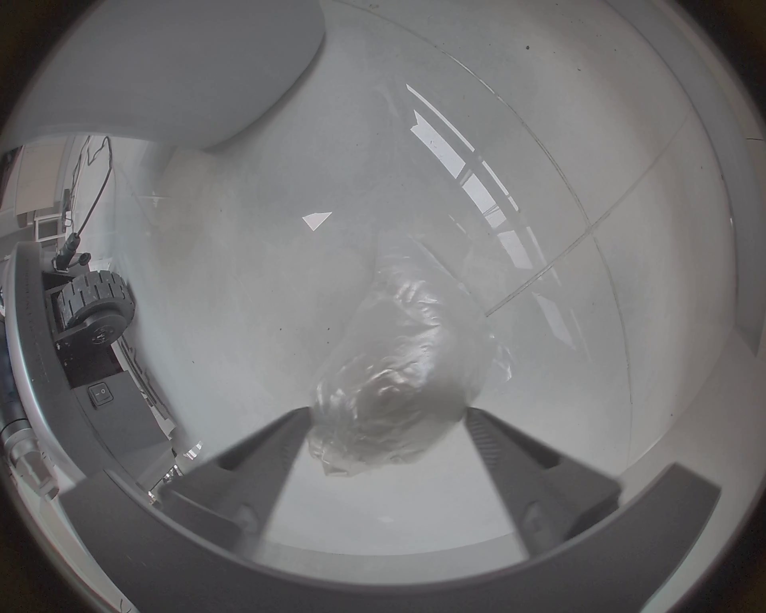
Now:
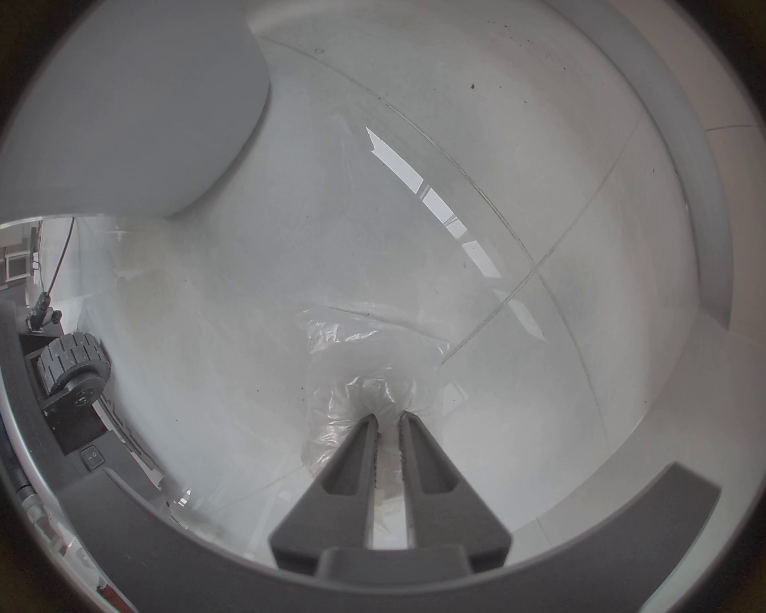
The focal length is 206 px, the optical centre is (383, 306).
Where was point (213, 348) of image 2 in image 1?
[240, 281]
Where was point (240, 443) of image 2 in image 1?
[254, 390]
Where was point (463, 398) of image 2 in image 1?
[502, 363]
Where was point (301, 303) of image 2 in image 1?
[341, 232]
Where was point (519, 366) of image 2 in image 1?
[565, 336]
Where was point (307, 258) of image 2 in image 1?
[353, 185]
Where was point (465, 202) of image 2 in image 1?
[522, 148]
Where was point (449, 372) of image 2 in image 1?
[492, 328]
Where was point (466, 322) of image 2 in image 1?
[516, 273]
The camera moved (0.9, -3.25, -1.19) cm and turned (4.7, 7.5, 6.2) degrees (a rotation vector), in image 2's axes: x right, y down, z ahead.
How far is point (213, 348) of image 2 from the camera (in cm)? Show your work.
Same point in image 1: (240, 281)
Lens distortion: too large to triangulate
Depth by eye ≈ 15.0 cm
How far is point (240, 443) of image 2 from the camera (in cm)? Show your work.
Same point in image 1: (254, 390)
Lens distortion: too large to triangulate
Depth by eye ≈ 17.2 cm
